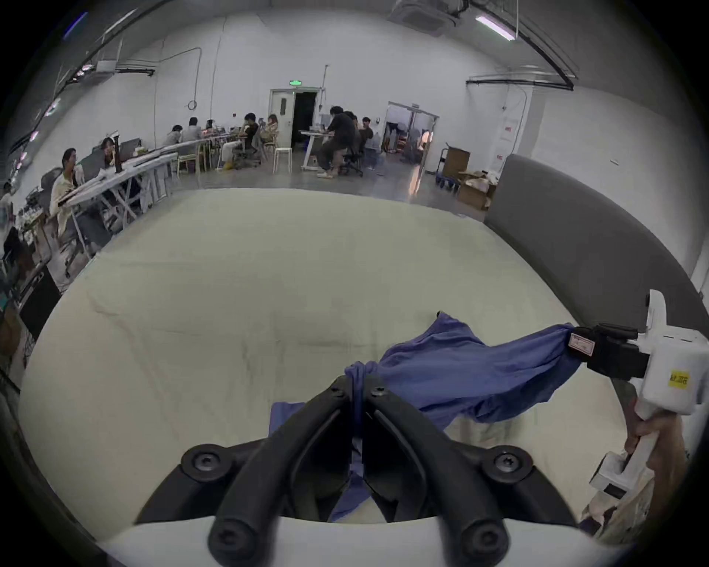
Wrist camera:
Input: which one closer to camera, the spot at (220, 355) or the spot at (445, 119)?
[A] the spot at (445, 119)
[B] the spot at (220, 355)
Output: B
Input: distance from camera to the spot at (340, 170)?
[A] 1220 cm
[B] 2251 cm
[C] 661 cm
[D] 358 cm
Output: D
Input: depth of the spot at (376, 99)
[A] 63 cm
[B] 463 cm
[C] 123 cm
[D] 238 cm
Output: B
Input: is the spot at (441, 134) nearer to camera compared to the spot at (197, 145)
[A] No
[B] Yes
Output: A
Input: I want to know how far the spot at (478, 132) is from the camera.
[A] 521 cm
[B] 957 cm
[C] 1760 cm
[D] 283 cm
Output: A
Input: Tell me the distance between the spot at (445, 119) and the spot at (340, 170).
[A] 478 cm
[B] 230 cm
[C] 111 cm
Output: A
